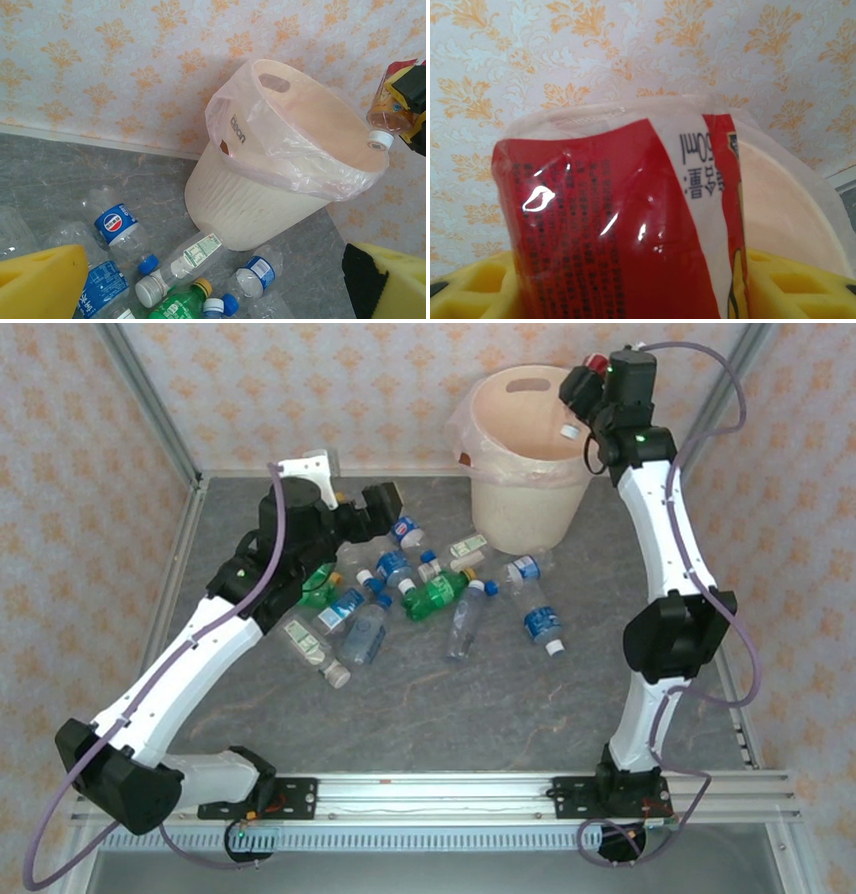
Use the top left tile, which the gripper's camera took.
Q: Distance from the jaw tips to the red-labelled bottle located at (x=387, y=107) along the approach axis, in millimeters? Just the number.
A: 275
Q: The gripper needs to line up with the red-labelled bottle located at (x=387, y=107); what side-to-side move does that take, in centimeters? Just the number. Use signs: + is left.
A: -23
